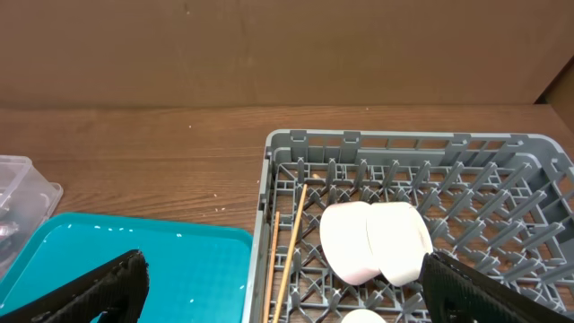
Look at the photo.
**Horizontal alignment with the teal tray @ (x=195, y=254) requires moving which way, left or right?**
left

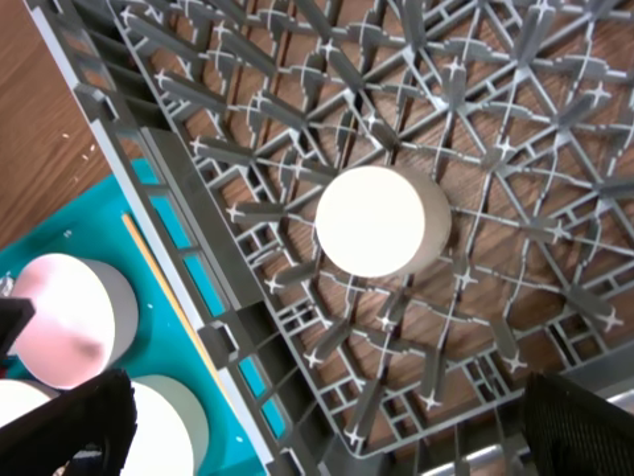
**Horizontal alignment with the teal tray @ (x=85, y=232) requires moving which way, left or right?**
left

